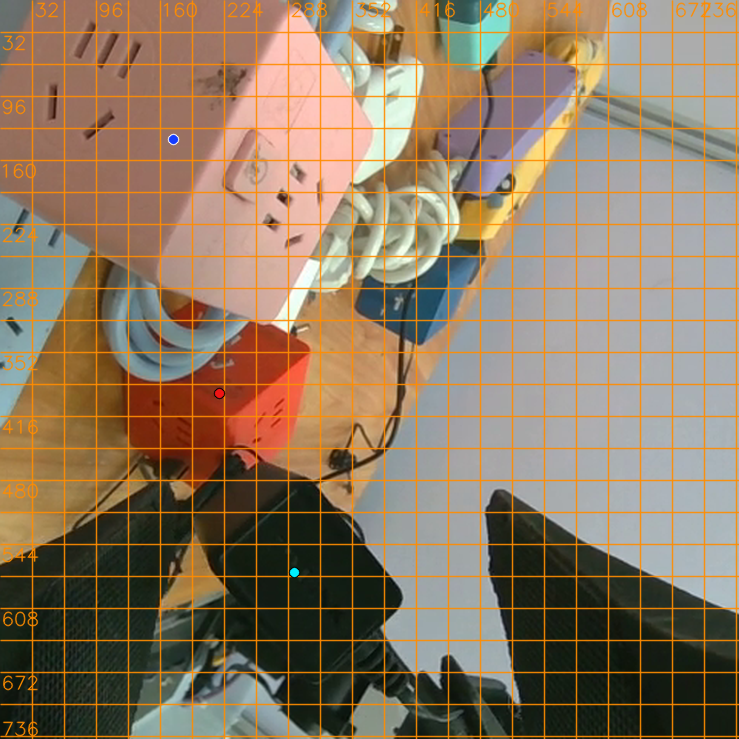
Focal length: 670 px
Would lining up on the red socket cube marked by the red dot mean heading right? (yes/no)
No.
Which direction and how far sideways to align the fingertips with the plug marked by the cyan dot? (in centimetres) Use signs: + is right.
-0.6
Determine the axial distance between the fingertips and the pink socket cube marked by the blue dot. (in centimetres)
3.2
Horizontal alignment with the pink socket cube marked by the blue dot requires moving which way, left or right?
left
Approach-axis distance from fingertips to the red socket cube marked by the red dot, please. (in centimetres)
8.3
